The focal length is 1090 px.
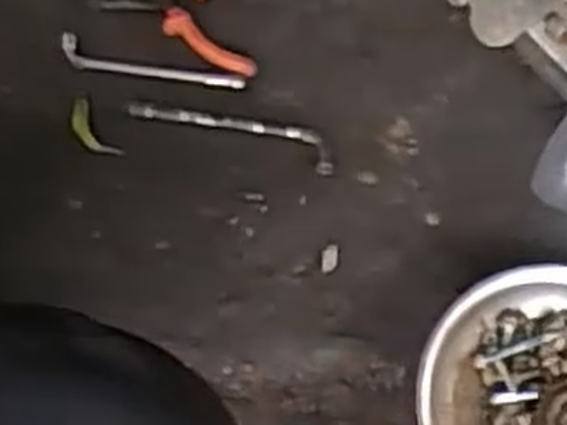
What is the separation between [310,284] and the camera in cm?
82.9

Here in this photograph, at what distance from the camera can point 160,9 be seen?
92.8cm

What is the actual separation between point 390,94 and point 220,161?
15.0 cm

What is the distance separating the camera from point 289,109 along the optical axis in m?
0.89

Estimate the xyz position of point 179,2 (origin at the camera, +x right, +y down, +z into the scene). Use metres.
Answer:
(-0.087, -0.177, 0.928)

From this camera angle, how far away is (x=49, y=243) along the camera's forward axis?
0.84m

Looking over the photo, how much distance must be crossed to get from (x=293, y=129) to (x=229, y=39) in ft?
0.33

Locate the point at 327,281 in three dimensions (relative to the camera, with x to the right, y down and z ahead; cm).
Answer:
(3.4, 5.3, 82.9)

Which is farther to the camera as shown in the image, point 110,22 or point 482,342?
point 110,22

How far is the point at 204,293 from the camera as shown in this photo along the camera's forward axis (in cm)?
83.1

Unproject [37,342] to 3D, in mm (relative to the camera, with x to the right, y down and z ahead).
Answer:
(-95, 51, 432)

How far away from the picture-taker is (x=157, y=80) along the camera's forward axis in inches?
35.54

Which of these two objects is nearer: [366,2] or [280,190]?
[280,190]

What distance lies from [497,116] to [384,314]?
19.2cm

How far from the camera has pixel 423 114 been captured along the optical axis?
0.89 metres

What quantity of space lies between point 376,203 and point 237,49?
176 millimetres

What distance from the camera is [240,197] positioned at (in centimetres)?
86.1

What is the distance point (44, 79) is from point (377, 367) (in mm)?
360

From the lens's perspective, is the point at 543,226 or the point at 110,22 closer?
the point at 543,226

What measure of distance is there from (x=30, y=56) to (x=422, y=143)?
1.083ft

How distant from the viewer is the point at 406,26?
0.94 m
